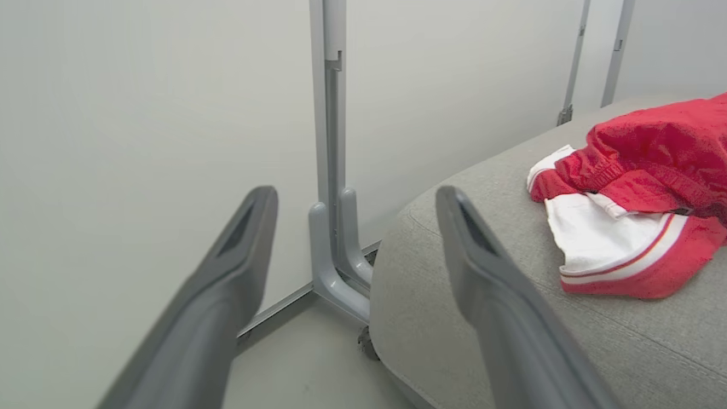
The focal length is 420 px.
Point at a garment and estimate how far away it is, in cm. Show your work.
Position in the image: (652, 195)
Edge pixels: (627, 114), (714, 251)
Apparent size = sqrt((714 - 627)^2 + (251 - 114)^2) = 162 px
Physical size ≈ 14.7 cm
Distance = focal length * physical size / apparent size = 420 * 14.7 / 162 = 38.1 cm
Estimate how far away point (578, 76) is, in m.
1.51
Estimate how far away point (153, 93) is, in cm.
50.2
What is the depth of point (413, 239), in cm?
51.4
